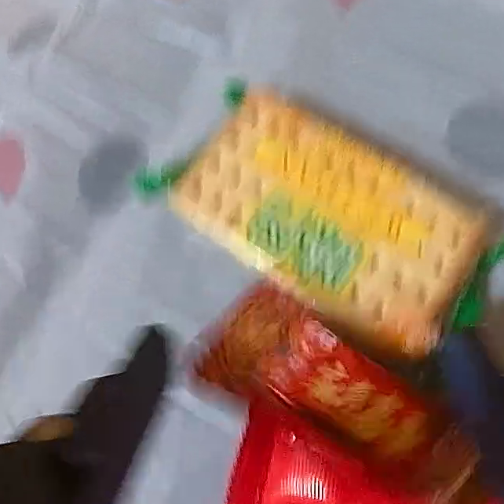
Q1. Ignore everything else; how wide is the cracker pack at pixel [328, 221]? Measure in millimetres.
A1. Roughly 50 mm.

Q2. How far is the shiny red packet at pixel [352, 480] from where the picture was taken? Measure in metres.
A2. Its depth is about 0.107 m.

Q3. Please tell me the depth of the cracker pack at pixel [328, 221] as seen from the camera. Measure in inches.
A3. Looks like 5.2 in.

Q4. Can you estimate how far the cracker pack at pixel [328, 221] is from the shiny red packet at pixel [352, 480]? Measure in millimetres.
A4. That's roughly 70 mm.

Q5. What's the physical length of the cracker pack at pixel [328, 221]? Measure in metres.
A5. That's around 0.096 m.

